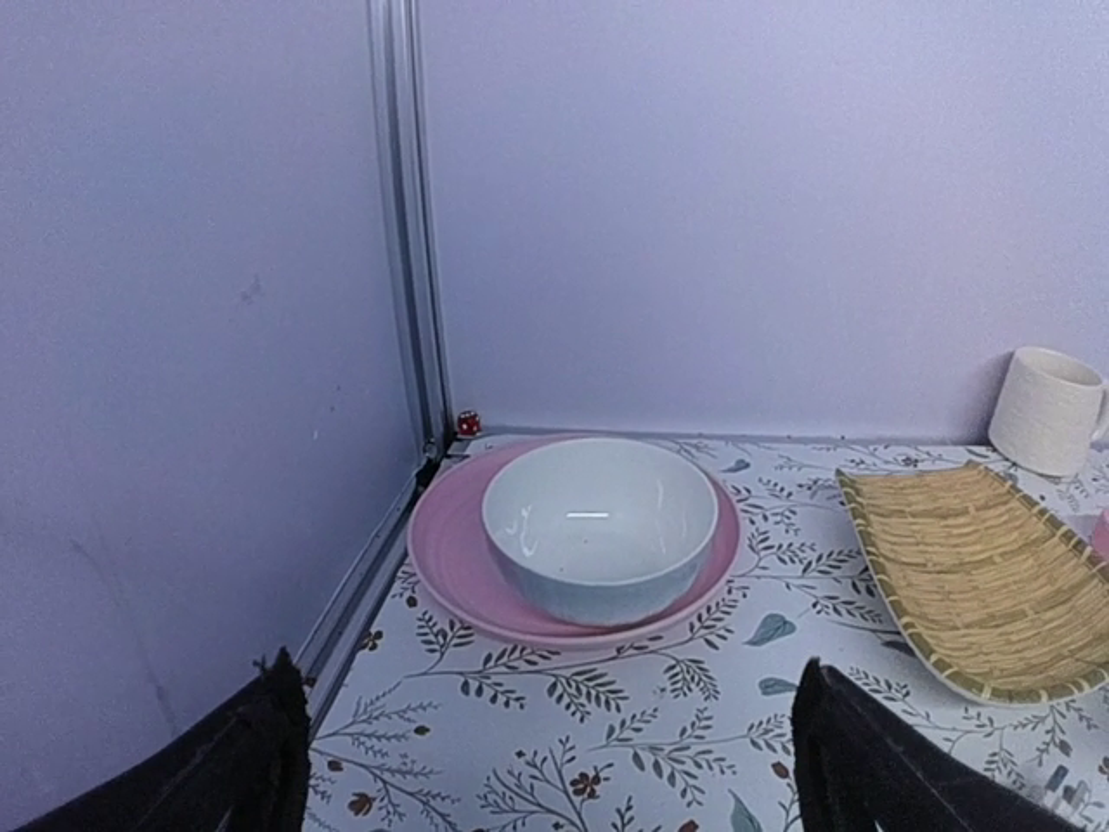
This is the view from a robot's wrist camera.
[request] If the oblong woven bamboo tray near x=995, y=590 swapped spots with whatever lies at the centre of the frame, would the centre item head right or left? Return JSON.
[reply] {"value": "right"}
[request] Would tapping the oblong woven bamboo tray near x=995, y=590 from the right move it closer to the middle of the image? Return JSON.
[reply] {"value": "yes"}
